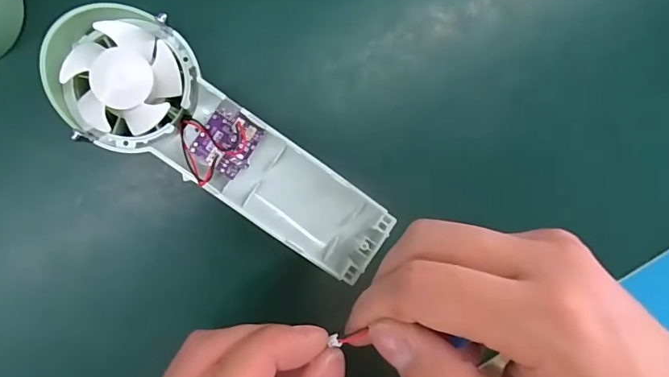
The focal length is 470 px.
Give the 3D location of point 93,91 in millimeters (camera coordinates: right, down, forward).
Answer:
(-103, -41, 191)

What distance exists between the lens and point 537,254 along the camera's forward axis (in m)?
0.162

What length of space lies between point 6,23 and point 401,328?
0.733 feet

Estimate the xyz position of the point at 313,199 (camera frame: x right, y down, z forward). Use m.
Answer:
(-0.011, 0.005, 0.237)

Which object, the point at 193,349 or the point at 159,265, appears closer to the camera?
the point at 193,349

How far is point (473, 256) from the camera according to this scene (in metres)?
0.166

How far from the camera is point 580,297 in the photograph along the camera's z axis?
15.0 cm

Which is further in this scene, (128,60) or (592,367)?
(128,60)

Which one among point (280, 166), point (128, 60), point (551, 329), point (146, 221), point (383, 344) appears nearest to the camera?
point (551, 329)

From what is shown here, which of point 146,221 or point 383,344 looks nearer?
point 383,344

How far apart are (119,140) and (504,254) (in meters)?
0.169

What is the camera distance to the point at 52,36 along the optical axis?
0.179 m

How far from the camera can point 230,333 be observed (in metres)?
0.176

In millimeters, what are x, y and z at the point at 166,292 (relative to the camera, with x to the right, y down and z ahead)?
(-135, 84, 366)

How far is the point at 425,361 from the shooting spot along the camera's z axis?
160mm

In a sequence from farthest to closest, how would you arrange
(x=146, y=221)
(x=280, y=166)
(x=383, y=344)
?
(x=146, y=221), (x=280, y=166), (x=383, y=344)

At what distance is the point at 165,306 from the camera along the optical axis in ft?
1.194

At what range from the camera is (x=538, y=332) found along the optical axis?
0.468 feet

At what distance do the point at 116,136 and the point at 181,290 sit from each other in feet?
0.646

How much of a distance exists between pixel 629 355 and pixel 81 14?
0.232 meters

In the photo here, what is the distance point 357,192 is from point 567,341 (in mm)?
115

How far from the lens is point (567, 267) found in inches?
6.22

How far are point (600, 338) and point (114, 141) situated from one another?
201mm
